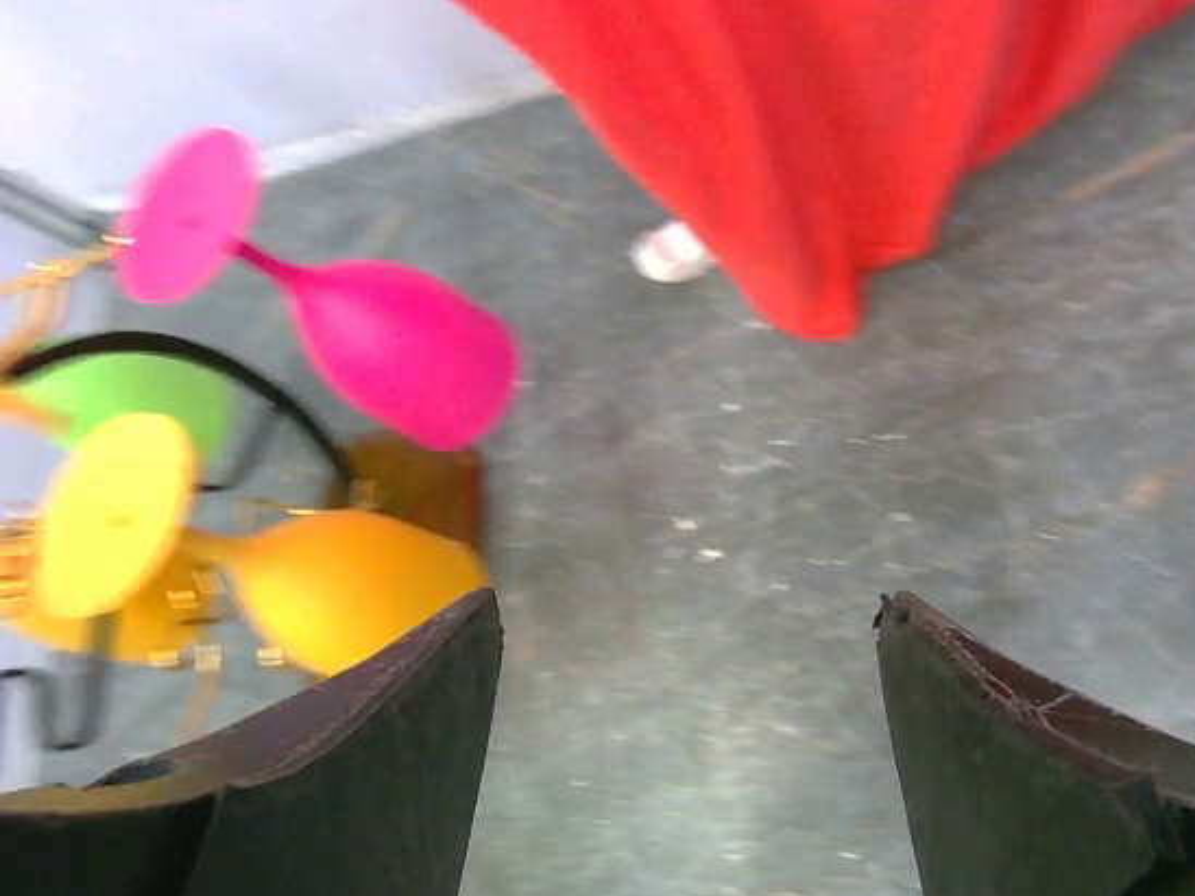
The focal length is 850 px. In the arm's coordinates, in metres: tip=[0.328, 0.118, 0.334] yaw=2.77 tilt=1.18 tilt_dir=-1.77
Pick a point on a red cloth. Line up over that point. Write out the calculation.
Red cloth: pixel (812, 129)
Spot straight below the gripper: (935, 704)
Error right in the image ≈ -0.015 m
Error up in the image ≈ 0.241 m
Image right, in the arm's axes = (cos(yaw), sin(yaw)) = (cos(2.77), sin(2.77)) = (-0.932, 0.363)
Image up, in the arm's axes = (-sin(yaw), cos(yaw)) = (-0.363, -0.932)
Move = error right × image right + error up × image up = -0.015 × (-0.932, 0.363) + 0.241 × (-0.363, -0.932) = (-0.074, -0.230) m
New position = tip + move = (0.328, 0.118) + (-0.074, -0.230) = (0.254, -0.112) m
Length of the move = √((-0.074)² + (-0.230)²) = 0.242 m
Lined up to begin with (within 0.02 m)? 0.242 ≥ 0.02, so no
